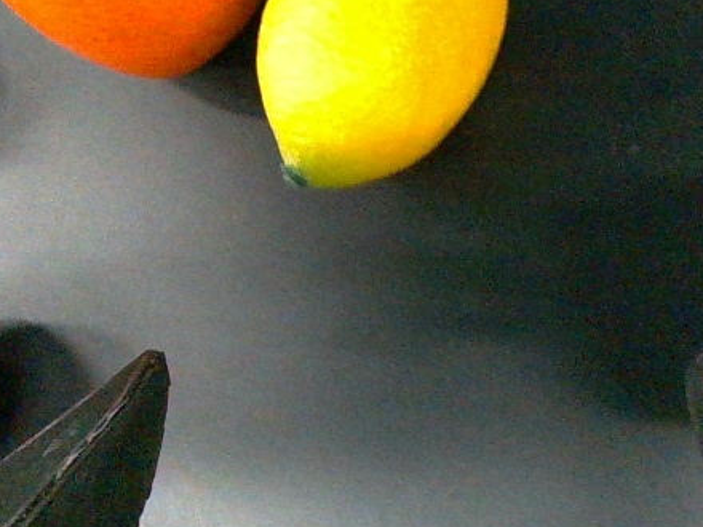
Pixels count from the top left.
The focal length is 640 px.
deeper object, pixel [625, 163] vs pixel [452, 10] - Pixel [625, 163].
pixel [700, 245] depth value - 17.5 cm.
pixel [496, 387] farther than pixel [484, 8] by - 2.7 cm.
Distance (pixel [700, 245], pixel [580, 452]) - 6.7 cm.
estimated depth of pixel [540, 206] - 19.2 cm.
camera range to pixel [580, 452] - 17.9 cm.
